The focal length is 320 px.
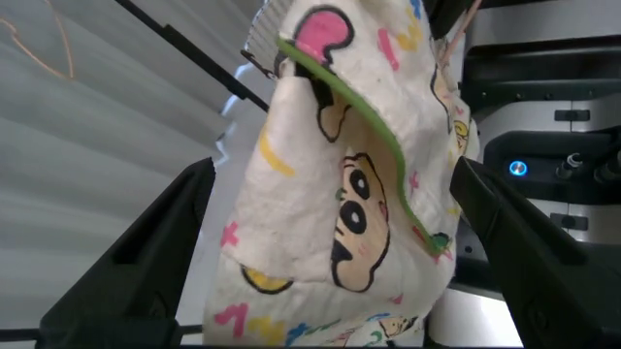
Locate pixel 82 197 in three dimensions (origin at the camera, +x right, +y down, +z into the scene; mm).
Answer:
(-824, 74, 1138)

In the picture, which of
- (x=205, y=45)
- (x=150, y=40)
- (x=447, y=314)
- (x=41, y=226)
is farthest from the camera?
(x=205, y=45)

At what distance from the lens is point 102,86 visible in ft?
3.819

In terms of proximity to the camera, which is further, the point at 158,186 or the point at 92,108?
the point at 158,186

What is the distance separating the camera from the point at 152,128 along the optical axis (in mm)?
1337

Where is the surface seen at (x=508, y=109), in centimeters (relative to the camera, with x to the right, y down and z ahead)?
(21.3, -7.2, 33.2)

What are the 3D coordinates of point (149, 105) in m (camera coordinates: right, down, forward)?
(-0.669, -0.303, 1.320)

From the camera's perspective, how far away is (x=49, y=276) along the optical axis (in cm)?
106.5

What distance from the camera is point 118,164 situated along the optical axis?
123.7cm

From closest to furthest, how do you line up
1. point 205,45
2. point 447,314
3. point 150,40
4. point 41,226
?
1. point 447,314
2. point 41,226
3. point 150,40
4. point 205,45

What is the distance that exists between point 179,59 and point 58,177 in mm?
695

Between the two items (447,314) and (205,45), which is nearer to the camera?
(447,314)

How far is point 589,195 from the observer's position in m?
0.291

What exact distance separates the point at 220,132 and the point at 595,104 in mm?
1546

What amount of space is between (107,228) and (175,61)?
30.30 inches

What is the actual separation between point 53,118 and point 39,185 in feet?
0.754

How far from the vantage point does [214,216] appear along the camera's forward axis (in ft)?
4.966

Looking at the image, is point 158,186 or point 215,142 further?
point 215,142

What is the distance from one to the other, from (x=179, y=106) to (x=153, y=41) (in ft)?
0.929

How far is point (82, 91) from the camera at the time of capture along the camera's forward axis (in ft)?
3.667

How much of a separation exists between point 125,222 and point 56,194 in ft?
0.853

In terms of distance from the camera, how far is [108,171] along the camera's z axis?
1207mm

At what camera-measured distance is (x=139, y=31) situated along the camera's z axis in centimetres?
126.6
